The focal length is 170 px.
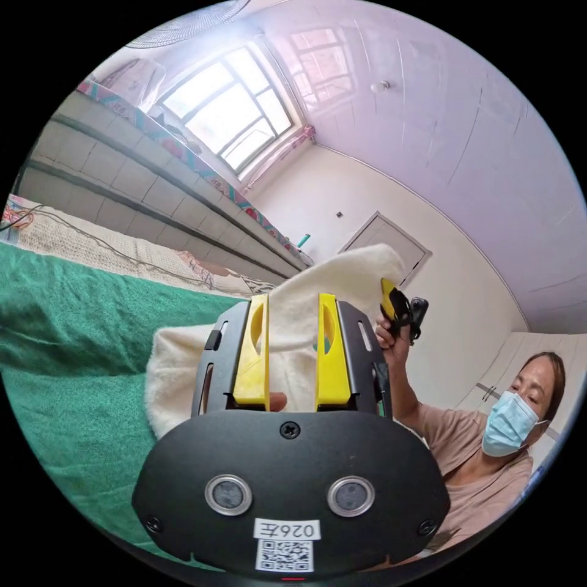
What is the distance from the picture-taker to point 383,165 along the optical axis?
2.434 m

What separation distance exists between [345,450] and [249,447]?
3.0 centimetres

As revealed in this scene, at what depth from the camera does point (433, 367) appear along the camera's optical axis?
203.2 cm

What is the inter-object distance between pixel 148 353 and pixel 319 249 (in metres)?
2.840

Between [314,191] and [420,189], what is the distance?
6.671ft

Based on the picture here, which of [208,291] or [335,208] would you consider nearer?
[208,291]

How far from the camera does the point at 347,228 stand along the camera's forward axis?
2709 millimetres

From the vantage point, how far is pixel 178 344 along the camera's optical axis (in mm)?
228

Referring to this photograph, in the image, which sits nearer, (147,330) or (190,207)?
(147,330)

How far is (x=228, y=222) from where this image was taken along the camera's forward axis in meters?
1.263

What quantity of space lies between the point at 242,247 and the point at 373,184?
2.771m

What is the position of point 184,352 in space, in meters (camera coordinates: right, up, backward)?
(-0.177, -0.084, -0.230)

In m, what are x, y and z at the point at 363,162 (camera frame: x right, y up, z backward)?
(1.360, 2.753, -2.682)

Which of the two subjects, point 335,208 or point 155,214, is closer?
point 155,214

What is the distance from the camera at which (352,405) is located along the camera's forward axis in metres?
0.062

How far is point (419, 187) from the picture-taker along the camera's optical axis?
7.389ft

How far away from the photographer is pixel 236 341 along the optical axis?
0.084 m

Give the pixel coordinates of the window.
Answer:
[229,107]
